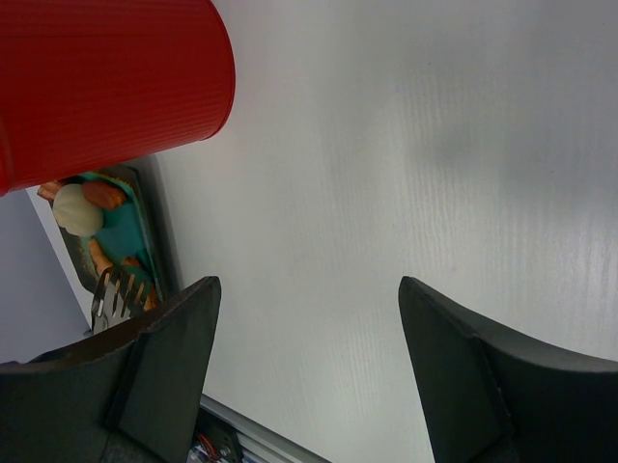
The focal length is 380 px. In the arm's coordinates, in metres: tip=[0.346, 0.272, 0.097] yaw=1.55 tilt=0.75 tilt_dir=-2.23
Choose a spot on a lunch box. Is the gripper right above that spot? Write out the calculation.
Lunch box: at (106, 77)
Going straight down, the gripper lands at: (401, 215)
Error right in the picture ≈ -0.118 m
Error up in the picture ≈ 0.074 m
Picture right, in the arm's axes = (cos(yaw), sin(yaw)) = (cos(1.55), sin(1.55)) = (0.021, 1.000)
Picture up, in the arm's axes = (-sin(yaw), cos(yaw)) = (-1.000, 0.021)
Move = error right × picture right + error up × picture up = -0.118 × (0.021, 1.000) + 0.074 × (-1.000, 0.021) = (-0.076, -0.116) m
Goal = tip + move = (0.346, 0.272) + (-0.076, -0.116) = (0.270, 0.156) m
Length of the move = √((-0.076)² + (-0.116)²) = 0.139 m
Lined up (within 0.02 m)? 0.139 ≥ 0.02, so no
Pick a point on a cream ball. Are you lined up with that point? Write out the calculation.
Cream ball: at (77, 210)
Going straight down, the gripper lands at: (401, 215)
Error right in the picture ≈ -0.338 m
Error up in the picture ≈ -0.063 m
Picture right, in the arm's axes = (cos(yaw), sin(yaw)) = (cos(1.55), sin(1.55)) = (0.021, 1.000)
Picture up, in the arm's axes = (-sin(yaw), cos(yaw)) = (-1.000, 0.021)
Move = error right × picture right + error up × picture up = -0.338 × (0.021, 1.000) + (-0.063) × (-1.000, 0.021) = (0.056, -0.339) m
Goal = tip + move = (0.346, 0.272) + (0.056, -0.339) = (0.402, -0.067) m
Length of the move = √(0.056² + (-0.339)²) = 0.344 m
Lined up (within 0.02 m)? 0.344 ≥ 0.02, so no
